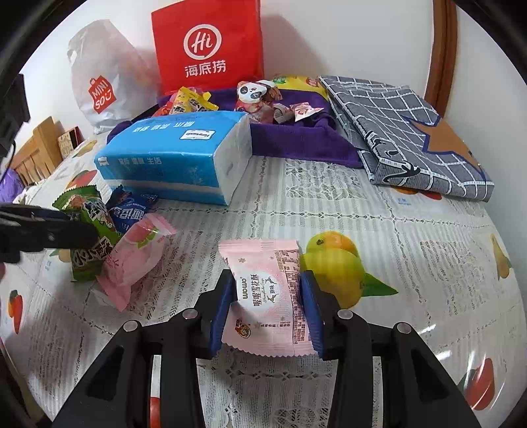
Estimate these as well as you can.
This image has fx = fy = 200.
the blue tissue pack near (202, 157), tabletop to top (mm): 62
